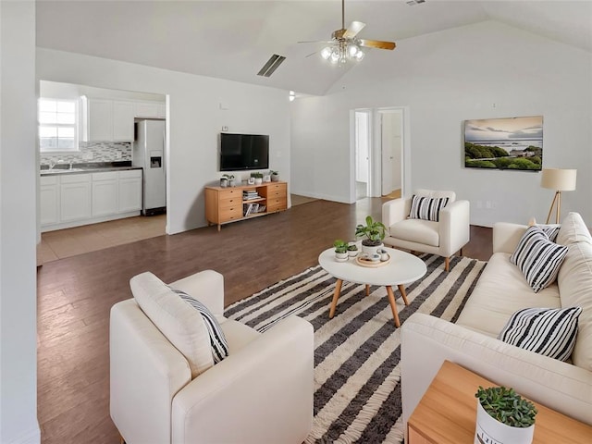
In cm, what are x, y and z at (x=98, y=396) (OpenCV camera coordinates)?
(-113, 100, 213)

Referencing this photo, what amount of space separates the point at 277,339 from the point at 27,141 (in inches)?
54.6

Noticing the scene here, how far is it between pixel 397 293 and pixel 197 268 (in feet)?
7.40

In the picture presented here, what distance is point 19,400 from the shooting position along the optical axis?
66.0 inches

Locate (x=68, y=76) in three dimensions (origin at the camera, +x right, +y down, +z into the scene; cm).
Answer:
(-276, -177, 452)

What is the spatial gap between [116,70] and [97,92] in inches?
73.6

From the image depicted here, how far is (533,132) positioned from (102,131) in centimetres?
706

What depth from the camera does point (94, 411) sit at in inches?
79.3

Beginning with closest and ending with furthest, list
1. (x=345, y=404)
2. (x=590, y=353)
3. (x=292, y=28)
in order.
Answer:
(x=590, y=353)
(x=345, y=404)
(x=292, y=28)

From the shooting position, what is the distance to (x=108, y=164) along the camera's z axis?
7.02m

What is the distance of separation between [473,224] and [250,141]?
4261mm

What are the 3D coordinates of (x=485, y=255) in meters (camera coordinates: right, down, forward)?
(2.39, 0.43, 4.69)

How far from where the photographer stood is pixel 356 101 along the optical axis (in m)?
7.85

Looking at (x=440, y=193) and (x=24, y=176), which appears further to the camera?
(x=440, y=193)

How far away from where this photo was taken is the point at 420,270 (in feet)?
9.91

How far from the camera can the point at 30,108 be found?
163 centimetres

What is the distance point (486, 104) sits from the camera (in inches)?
238

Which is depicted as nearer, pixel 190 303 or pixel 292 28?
pixel 190 303

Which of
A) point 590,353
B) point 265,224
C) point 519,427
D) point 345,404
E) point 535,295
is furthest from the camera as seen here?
point 265,224

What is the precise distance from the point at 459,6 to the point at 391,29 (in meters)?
1.09

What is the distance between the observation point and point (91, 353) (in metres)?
2.55

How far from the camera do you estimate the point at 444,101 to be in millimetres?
6500
